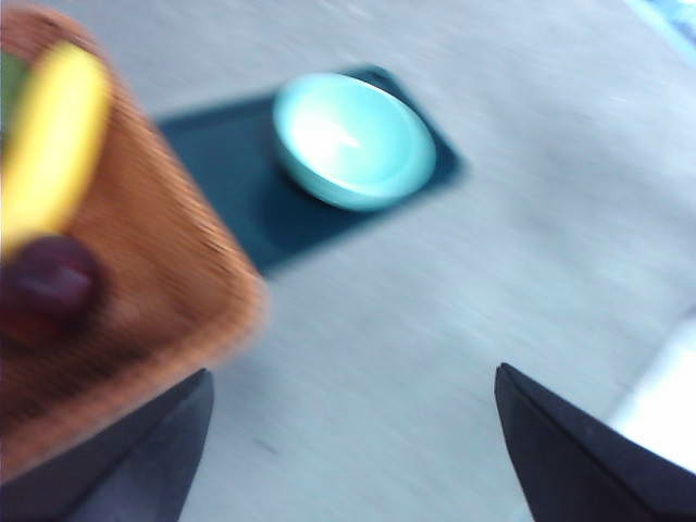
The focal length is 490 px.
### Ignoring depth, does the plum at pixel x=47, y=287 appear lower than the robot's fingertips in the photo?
No.

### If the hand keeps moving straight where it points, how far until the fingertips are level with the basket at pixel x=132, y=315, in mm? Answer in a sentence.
For the fingertips to be even with the basket at pixel x=132, y=315, the arm must advance 182 millimeters.

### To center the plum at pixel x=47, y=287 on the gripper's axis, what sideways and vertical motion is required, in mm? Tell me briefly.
Go 159 millimeters left and 30 millimeters down.

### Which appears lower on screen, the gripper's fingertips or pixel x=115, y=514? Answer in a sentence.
Pixel x=115, y=514 is lower in the 2D image.

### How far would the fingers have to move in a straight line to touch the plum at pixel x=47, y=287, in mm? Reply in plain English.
Straight-line range from the fingertips to the plum at pixel x=47, y=287: 206 millimeters.

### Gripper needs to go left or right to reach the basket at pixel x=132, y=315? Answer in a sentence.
Compared with the jaws, the basket at pixel x=132, y=315 is off to the left.

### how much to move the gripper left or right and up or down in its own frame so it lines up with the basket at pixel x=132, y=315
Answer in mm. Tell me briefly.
The gripper should go 146 millimeters left and 74 millimeters down.

